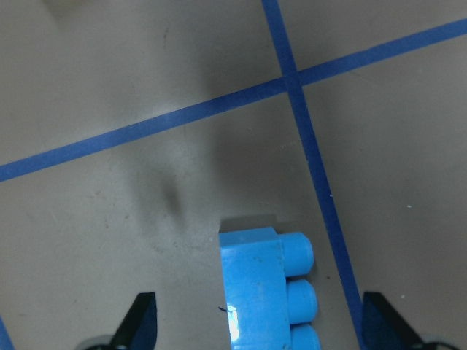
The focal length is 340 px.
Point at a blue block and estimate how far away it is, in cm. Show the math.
Position in the image: (271, 309)
Edges: (225, 294), (312, 287)
Size in the image = √((312 − 225)² + (294 − 287)²) = 87 px
Physical size ≈ 5.6 cm
Depth = focal length × physical size ÷ size in the image = 340 × 5.6 ÷ 87 = 21.9 cm
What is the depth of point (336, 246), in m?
0.232
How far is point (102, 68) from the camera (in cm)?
21.1
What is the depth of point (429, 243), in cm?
23.6
